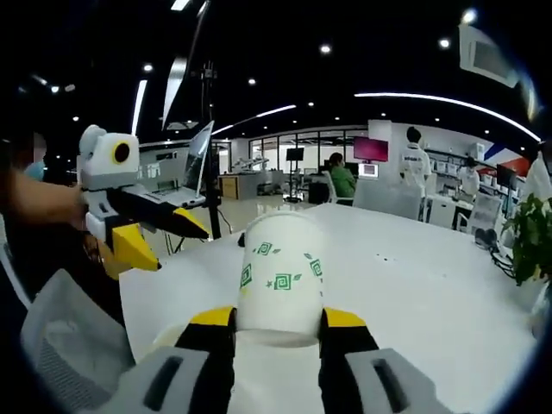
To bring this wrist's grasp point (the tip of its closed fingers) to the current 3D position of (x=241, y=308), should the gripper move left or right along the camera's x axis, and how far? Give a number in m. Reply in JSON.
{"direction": "left", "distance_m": 0.032}

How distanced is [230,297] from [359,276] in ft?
0.993

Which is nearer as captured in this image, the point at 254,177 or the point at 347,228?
the point at 347,228

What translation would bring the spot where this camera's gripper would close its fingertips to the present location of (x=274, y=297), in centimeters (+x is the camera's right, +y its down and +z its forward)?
(-1.2, -1.4, -3.6)

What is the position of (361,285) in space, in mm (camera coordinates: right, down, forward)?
(195, 146, 366)

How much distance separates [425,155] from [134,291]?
2.722 m

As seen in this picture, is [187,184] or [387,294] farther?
[187,184]

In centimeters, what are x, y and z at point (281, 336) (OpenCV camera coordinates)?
(0.3, 6.4, 8.7)

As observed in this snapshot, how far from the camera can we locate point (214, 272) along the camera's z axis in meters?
0.427

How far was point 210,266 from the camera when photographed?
449 millimetres

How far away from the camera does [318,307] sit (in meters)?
0.099

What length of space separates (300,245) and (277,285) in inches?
1.32

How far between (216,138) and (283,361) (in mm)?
6180

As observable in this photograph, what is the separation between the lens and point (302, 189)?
16.424ft

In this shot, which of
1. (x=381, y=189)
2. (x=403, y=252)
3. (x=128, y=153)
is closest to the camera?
(x=128, y=153)

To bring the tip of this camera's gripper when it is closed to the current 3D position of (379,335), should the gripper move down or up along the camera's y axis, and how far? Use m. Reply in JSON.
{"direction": "down", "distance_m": 0.137}

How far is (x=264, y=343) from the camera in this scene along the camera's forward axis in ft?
0.324

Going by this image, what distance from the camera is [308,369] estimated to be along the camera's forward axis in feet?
0.609

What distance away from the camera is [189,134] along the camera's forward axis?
15.755ft

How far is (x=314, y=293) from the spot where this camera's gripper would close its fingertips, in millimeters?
31

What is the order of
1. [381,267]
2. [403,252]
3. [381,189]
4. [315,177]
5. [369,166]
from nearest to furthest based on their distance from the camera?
[381,267] → [403,252] → [381,189] → [369,166] → [315,177]

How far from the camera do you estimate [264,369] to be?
18.7 centimetres

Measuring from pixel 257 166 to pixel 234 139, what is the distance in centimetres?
127.1

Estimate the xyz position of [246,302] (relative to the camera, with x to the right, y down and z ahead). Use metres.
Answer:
(-0.017, 0.047, 0.096)

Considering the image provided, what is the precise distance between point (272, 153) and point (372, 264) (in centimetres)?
551.5

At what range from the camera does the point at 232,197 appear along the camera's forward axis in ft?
16.323

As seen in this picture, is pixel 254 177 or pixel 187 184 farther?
pixel 254 177
